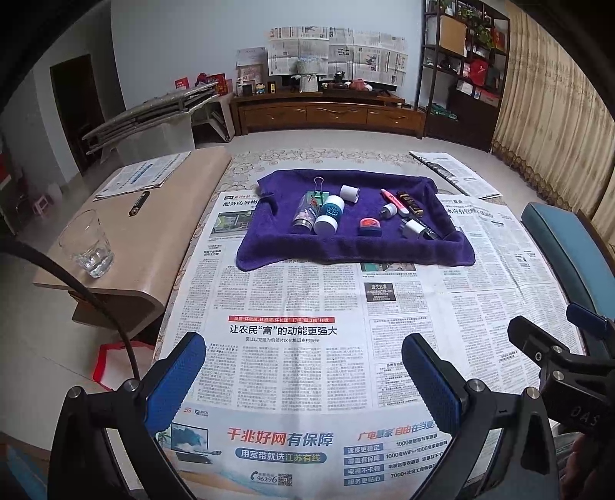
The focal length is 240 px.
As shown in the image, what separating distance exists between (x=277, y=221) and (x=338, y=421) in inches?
12.44

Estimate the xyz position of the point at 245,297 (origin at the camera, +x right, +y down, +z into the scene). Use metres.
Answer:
(-0.078, 0.040, 0.306)

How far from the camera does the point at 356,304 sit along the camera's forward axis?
296mm

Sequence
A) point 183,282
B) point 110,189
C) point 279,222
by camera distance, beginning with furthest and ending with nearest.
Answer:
point 110,189 > point 279,222 > point 183,282

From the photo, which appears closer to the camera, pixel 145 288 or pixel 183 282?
pixel 145 288

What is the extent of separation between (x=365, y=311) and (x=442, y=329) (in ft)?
0.362

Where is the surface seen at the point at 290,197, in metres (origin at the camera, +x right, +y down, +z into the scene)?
(-0.026, -0.135, 0.443)

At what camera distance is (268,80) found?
65.70 inches

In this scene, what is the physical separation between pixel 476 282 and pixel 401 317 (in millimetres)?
163

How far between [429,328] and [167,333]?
1.125ft

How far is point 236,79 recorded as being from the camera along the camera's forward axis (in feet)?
5.705

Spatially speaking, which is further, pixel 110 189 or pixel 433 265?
pixel 110 189

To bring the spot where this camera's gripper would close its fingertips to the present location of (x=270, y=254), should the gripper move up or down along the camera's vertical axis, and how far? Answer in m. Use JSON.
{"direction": "up", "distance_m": 0.054}

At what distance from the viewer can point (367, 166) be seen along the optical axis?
1.797ft

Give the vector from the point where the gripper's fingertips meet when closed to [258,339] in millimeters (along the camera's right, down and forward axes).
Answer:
(-53, 51, 138)

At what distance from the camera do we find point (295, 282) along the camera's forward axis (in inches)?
12.58

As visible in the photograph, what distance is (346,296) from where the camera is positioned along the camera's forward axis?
11.99 inches

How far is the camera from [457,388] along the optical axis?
0.202ft

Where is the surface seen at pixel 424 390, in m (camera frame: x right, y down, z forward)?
(0.050, 0.051, 0.079)

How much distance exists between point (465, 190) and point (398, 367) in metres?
0.497

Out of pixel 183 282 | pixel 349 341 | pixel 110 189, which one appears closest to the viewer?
pixel 349 341

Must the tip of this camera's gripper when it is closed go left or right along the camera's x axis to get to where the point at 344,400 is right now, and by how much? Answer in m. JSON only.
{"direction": "right", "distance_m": 0.043}

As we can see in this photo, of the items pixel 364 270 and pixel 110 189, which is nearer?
pixel 364 270

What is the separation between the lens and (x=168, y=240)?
13.07 inches

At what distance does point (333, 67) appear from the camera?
1541 mm

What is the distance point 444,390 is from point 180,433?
26.5 centimetres

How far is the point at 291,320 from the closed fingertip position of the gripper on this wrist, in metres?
0.157
